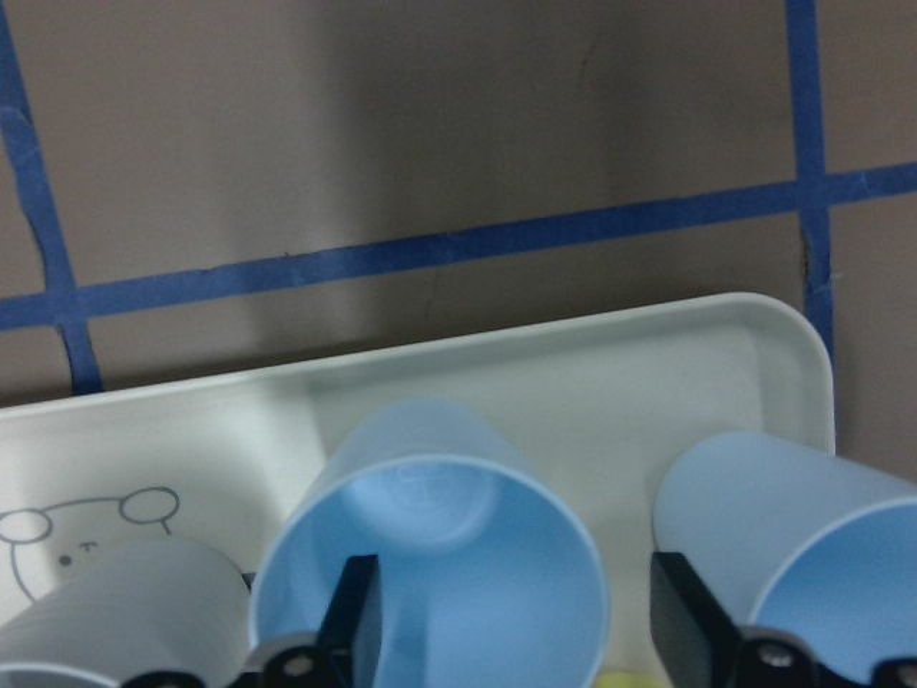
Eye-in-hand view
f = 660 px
Q: By how much should the gripper move forward to bring its tips level with the tray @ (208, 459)?
A: 7.3 cm
Q: By how much should the gripper move forward to bring its tips level with the cup @ (495, 594)?
A: 4.4 cm
Q: Is the cup @ (495, 594) higher or lower than the gripper's aim point in the wrist camera, and by what distance?
A: down by 2.4 cm
Q: Figure out whether the tray lies left or right of the hand.
A: left
Q: Could you work out how far sideways the hand has to go to line up with the cup @ (495, 594)?
A: left by 0.2 cm
